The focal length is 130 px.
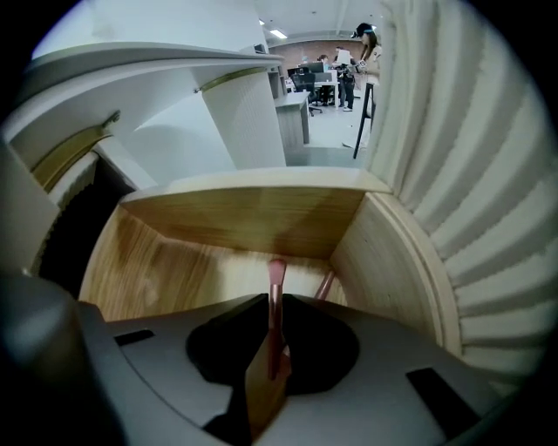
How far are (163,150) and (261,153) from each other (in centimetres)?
48.5

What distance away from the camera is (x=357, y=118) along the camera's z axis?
2018 millimetres

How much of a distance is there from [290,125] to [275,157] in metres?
0.834

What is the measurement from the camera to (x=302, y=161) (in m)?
1.118

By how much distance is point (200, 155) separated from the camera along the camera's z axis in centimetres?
62.6

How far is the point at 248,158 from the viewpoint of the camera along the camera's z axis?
58.4 cm

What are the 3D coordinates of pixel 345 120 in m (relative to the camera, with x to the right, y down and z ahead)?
(1.372, -2.151, 2.016)

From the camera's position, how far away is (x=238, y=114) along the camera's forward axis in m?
0.409

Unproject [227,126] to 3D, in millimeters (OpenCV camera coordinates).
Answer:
(-206, -427, 453)

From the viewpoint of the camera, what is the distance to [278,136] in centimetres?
58.7

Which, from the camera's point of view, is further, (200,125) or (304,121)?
(304,121)

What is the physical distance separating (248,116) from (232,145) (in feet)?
0.524

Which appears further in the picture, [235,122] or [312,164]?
[312,164]

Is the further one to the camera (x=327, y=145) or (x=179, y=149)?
(x=327, y=145)

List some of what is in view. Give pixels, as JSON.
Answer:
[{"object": "thin pink stick", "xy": [275, 283]}]

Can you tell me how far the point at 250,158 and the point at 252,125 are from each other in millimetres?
161

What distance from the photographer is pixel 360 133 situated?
30.29 inches

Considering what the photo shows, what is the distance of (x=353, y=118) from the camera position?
2035mm
